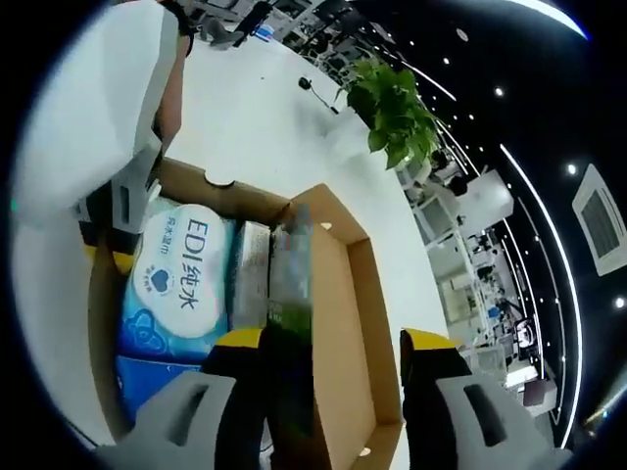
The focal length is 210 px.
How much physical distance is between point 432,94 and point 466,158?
6.575 ft

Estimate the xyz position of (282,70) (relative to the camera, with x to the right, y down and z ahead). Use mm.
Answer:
(-193, -729, 661)

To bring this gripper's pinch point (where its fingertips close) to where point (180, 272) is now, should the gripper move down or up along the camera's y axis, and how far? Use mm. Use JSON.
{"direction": "up", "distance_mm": 30}

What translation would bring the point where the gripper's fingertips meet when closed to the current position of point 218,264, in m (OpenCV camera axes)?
(-0.099, -0.033, 0.023)

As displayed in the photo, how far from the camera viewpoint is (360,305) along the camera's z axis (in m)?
0.28

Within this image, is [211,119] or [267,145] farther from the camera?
[267,145]

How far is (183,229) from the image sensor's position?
138mm

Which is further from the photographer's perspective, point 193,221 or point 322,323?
point 322,323

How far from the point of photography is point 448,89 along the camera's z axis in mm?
3642

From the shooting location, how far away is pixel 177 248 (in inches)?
5.05

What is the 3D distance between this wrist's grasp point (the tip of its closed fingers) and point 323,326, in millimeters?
68

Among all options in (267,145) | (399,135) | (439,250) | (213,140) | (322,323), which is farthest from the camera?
(439,250)

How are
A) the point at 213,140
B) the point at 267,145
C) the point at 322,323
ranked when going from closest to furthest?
the point at 322,323 < the point at 213,140 < the point at 267,145

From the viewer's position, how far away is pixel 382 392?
0.728 feet

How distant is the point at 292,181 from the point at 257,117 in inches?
7.14

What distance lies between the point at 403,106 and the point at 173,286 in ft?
1.95

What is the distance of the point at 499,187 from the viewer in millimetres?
3926

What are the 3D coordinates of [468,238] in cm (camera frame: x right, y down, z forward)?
(363.7, 1.1, 442.3)

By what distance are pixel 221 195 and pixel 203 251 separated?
5.3 cm

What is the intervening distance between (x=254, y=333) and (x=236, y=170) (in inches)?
10.43

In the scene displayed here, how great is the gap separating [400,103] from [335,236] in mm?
429

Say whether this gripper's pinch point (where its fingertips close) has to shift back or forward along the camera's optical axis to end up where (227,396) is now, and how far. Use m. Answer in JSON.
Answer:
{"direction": "back", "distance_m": 0.079}

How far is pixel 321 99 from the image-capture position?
78.3 centimetres

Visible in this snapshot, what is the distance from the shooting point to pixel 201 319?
0.12 metres

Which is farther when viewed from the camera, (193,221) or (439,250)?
(439,250)

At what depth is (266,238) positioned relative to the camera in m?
0.19

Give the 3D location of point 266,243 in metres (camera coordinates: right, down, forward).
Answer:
(-0.057, 0.005, 0.190)
